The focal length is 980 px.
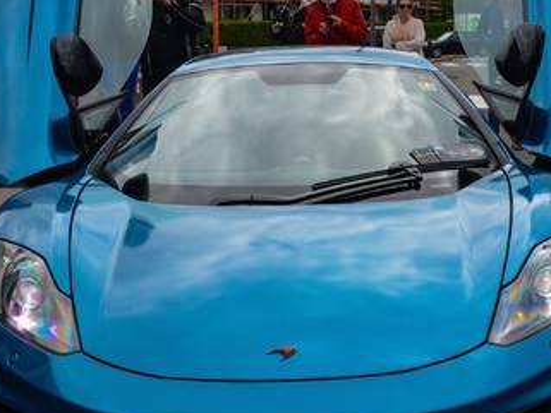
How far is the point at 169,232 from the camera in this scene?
115 inches

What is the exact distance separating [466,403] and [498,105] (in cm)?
241

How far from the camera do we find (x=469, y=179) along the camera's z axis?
3253 millimetres

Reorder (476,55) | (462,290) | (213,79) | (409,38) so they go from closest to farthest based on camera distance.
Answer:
(462,290)
(213,79)
(476,55)
(409,38)

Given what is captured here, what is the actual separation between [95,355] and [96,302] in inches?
7.9

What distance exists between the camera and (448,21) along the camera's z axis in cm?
7554

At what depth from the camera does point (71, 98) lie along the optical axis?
4.04m

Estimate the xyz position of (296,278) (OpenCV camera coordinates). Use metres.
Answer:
(0.06, 0.19, 2.63)

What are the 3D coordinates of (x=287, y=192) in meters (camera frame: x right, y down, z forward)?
(0.04, -0.04, 3.14)

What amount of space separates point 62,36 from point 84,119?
0.49m

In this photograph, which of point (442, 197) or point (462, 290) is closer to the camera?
point (462, 290)

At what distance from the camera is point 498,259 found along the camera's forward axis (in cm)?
272

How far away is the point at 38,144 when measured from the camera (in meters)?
3.91

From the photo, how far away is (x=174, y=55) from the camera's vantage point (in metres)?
8.33

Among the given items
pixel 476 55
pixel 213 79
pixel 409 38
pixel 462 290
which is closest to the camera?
pixel 462 290

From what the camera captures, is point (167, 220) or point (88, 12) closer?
point (167, 220)

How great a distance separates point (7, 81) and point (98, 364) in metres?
1.97

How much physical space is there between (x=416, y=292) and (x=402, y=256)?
17 cm

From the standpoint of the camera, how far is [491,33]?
495cm

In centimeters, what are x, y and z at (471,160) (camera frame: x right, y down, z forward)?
(68, -16, 337)

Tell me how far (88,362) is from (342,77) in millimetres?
1820

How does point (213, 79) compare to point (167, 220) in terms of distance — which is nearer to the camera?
point (167, 220)

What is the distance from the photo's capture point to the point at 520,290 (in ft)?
8.60
